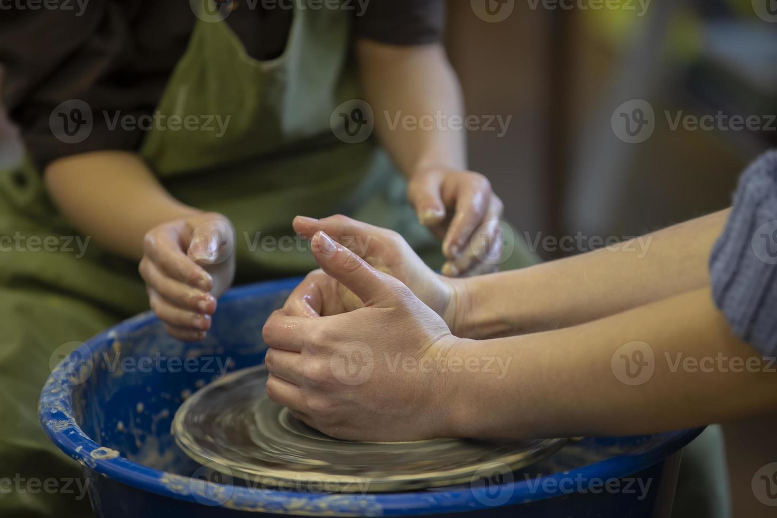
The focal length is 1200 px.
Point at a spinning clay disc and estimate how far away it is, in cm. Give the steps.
Position in the image: (322, 458)
Edge pixels: (173, 424), (558, 449)
Size in pixels = √((558 - 173)² + (449 - 424)²) = 386 px
Actual size ≈ 29.0 cm
Depth = focal length · actual size / size in pixels = 1200 · 29.0 / 386 = 90.2 cm
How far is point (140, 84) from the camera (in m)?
1.198
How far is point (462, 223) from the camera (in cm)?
106.4
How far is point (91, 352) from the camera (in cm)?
99.7
